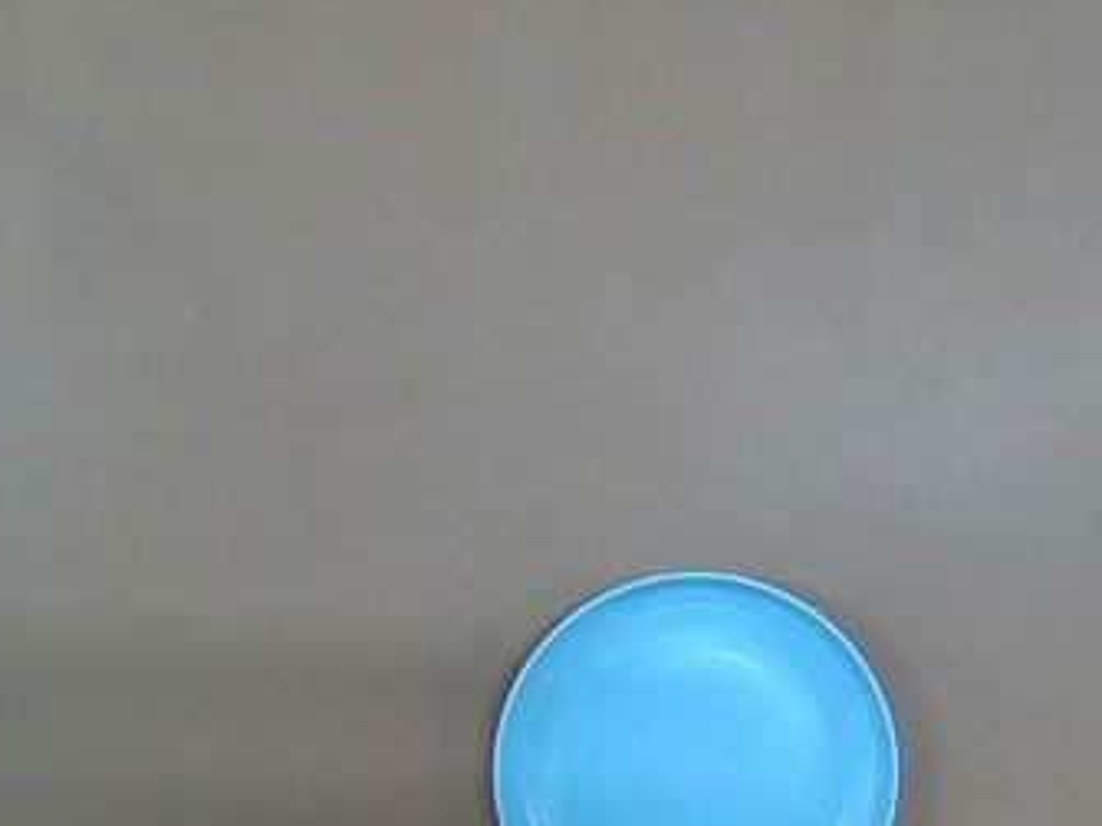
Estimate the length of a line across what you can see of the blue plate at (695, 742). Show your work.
Real size: about 19.6 cm
Edge pixels: (495, 773), (896, 773)
Apparent size = 896 - 495 = 401 px
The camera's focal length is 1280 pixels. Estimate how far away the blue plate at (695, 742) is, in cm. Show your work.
Depth = focal length * real size / apparent size = 1280 * 19.6 / 401 = 62.6 cm
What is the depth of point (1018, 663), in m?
0.64
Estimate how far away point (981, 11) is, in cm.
62.6
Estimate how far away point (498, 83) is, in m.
0.63
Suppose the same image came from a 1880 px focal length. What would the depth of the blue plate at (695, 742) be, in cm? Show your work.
Depth = focal length * real size / apparent size = 1880 * 19.6 / 401 = 91.9 cm
